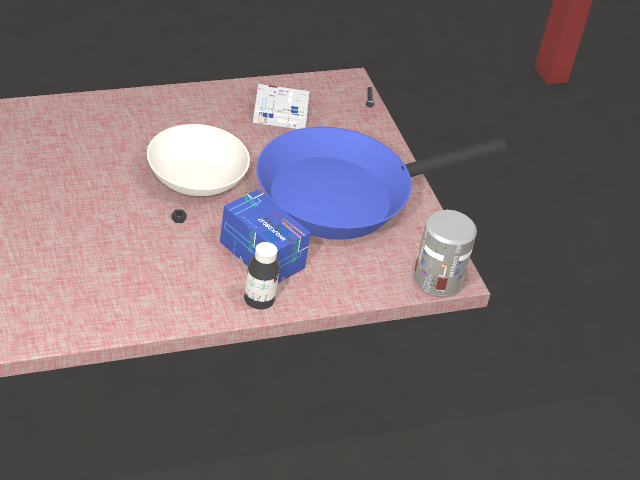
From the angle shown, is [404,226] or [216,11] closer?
[404,226]

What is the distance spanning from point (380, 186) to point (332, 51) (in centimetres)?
140.4

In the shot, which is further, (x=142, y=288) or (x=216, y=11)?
(x=216, y=11)

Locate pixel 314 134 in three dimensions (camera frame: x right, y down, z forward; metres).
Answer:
(-0.009, -0.167, 2.317)

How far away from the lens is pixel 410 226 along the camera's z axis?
88.14 inches

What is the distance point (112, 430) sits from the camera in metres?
2.664

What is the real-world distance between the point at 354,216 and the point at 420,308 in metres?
0.197

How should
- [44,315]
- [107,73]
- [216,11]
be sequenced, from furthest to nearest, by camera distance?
[216,11], [107,73], [44,315]

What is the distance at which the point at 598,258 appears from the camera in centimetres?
319.5

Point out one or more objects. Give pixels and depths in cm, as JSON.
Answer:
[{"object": "box", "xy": [281, 106], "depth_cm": 237.6}, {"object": "can", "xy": [444, 252], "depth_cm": 207.1}]

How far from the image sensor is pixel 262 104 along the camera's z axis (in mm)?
2374

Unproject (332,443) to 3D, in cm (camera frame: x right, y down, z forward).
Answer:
(2.3, 37.7, 271.0)

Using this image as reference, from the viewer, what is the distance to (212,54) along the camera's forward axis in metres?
3.565

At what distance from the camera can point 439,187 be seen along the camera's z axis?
3.303 meters

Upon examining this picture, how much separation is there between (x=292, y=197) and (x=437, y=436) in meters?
0.721

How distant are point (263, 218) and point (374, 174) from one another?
0.282 m

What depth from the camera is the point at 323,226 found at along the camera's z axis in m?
2.147

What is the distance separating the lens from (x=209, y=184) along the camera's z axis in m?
2.243
